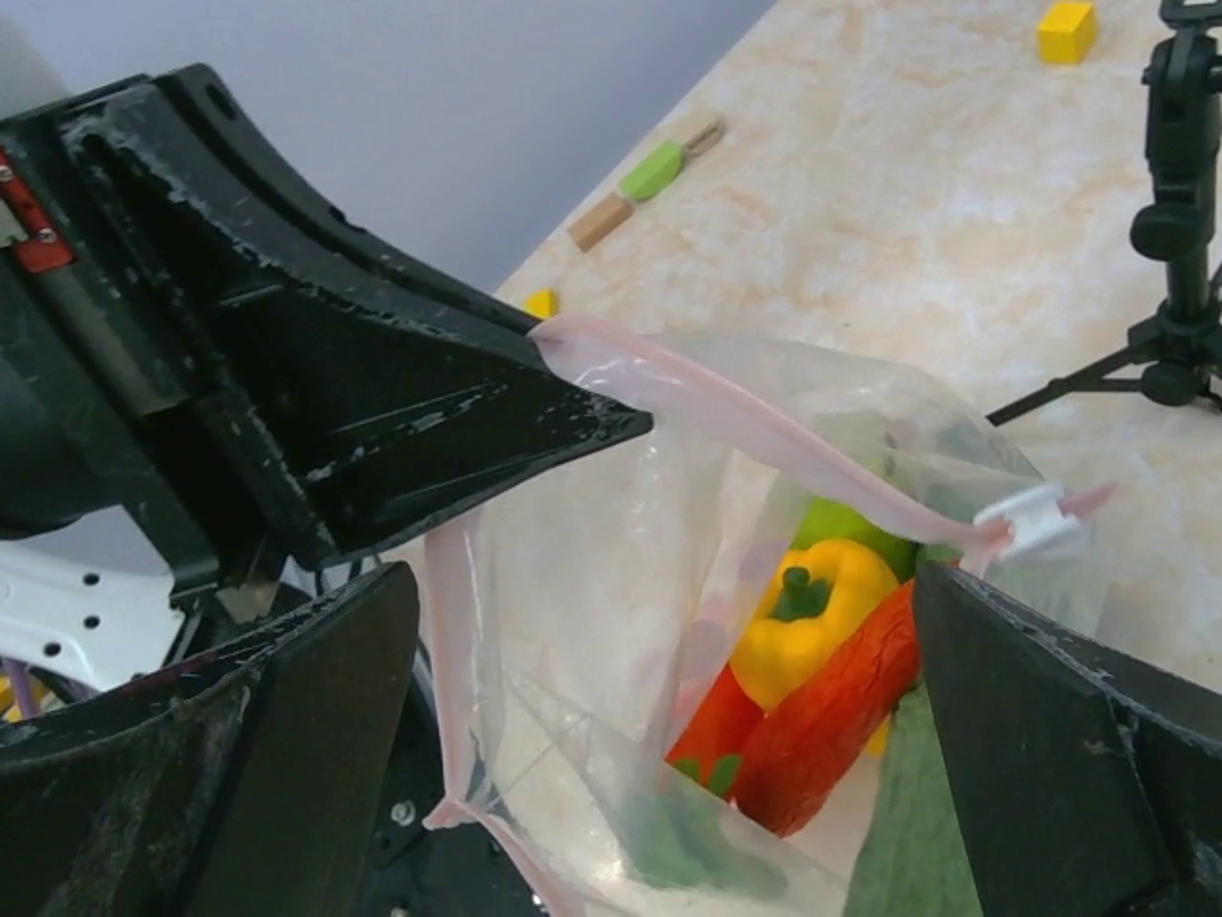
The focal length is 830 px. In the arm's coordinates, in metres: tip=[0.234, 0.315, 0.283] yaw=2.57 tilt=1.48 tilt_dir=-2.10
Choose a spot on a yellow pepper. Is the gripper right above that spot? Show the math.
Yellow pepper: at (837, 581)
Spot straight below the gripper: (963, 832)
Gap right in the picture ≈ -0.018 m
Gap up in the picture ≈ 0.083 m
Picture right, in the arm's axes = (cos(yaw), sin(yaw)) = (cos(2.57), sin(2.57)) = (-0.841, 0.541)
Picture up, in the arm's axes = (-sin(yaw), cos(yaw)) = (-0.541, -0.841)
Move = gap right × picture right + gap up × picture up = -0.018 × (-0.841, 0.541) + 0.083 × (-0.541, -0.841) = (-0.030, -0.080) m
Goal = tip + move = (0.234, 0.315) + (-0.030, -0.080) = (0.204, 0.235) m
Distance to move = √((-0.030)² + (-0.080)²) = 0.085 m
Lined up (within 0.02 m)? 0.085 ≥ 0.02, so no
